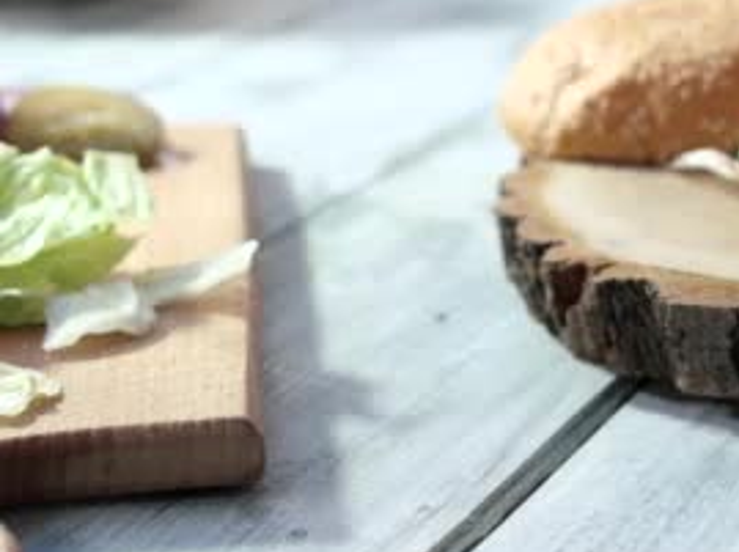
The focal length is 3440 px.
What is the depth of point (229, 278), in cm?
94.2
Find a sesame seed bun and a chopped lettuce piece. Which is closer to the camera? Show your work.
Sesame seed bun: pixel (668, 75), depth ≈ 105.3 cm
Chopped lettuce piece: pixel (138, 297), depth ≈ 91.6 cm
Compare the depths: 91.6 < 105.3
Closer to the camera: chopped lettuce piece
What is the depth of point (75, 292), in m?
0.922
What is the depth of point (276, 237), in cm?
105.9
